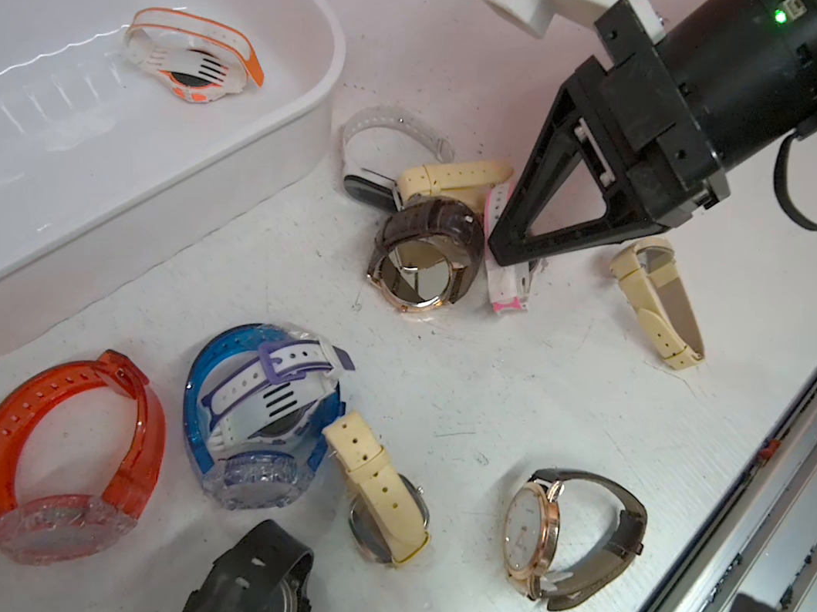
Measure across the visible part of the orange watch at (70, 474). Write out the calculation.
Real size ≈ 7.6 cm
Endpoints: (39, 373), (94, 552)
Size in the image = sqrt((94 - 39)^2 + (552 - 373)^2) = 187 px
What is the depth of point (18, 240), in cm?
24.9
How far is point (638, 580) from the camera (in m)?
0.26
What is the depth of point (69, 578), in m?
0.21
